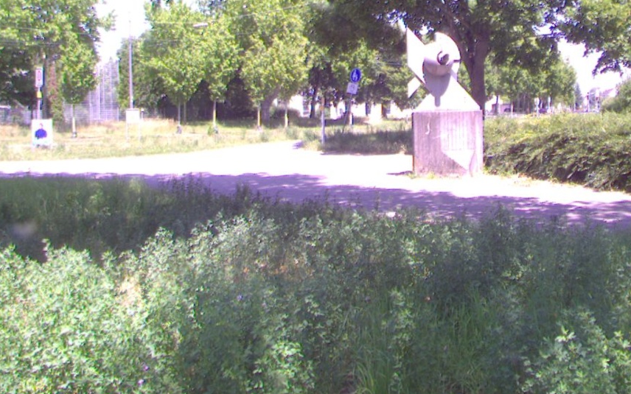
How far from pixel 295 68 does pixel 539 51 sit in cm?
1869

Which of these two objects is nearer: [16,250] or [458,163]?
[16,250]

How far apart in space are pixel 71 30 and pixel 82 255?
5021 cm

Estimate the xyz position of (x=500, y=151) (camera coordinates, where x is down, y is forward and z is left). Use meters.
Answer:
(-0.96, 15.76, -4.12)

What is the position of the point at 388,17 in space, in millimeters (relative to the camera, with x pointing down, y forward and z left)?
(-5787, 23738, -2457)

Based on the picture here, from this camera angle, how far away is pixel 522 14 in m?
20.2

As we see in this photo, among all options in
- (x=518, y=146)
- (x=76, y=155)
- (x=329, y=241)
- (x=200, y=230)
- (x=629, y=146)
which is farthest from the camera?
(x=76, y=155)

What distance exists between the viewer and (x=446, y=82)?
52.3ft

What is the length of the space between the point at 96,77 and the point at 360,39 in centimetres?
2338

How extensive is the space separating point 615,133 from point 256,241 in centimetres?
822

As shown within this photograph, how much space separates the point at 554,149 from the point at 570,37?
9633mm

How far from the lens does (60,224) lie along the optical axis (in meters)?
8.71

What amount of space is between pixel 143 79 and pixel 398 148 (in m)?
53.3

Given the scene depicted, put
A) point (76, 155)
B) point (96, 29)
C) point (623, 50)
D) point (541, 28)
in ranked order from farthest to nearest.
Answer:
point (96, 29), point (76, 155), point (623, 50), point (541, 28)

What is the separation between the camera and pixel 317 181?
53.9ft

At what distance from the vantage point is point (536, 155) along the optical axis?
14364 mm

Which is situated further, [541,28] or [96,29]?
[96,29]

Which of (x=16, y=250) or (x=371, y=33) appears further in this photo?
(x=371, y=33)

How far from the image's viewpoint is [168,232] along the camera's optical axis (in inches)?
292

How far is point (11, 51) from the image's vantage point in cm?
6279

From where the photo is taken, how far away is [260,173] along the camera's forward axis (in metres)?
18.8

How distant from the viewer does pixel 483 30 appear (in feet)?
82.1

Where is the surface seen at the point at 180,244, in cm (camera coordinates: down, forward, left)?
(40, 671, 119)
